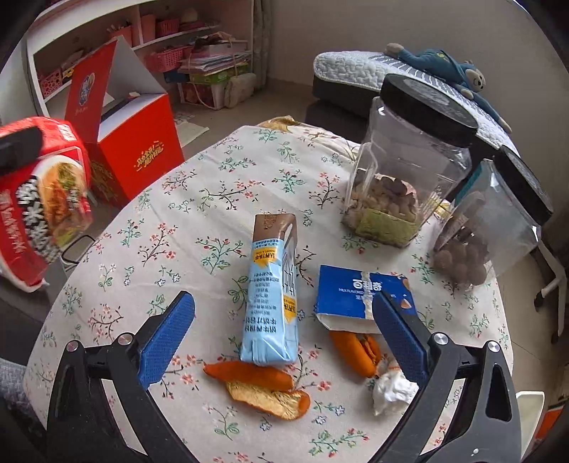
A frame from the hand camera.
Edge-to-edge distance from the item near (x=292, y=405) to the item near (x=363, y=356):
4.4 cm
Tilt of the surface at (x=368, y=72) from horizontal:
36°
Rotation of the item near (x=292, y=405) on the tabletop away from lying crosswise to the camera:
7°
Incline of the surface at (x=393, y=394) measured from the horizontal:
59°
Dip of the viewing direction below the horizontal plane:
56°
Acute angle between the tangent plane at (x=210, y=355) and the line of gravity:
90°
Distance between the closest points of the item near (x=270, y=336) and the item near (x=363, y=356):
3.0 cm
